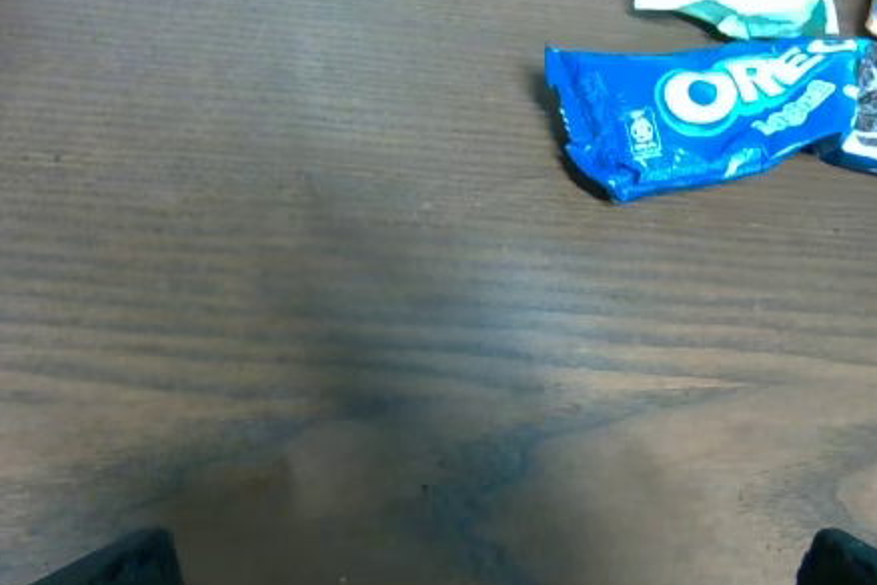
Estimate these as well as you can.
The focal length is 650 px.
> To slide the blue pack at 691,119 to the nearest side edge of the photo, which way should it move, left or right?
Right.
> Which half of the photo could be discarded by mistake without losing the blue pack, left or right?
Left.
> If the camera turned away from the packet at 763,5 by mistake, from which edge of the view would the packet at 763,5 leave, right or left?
Right.
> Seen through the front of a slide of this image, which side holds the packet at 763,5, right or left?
Right.
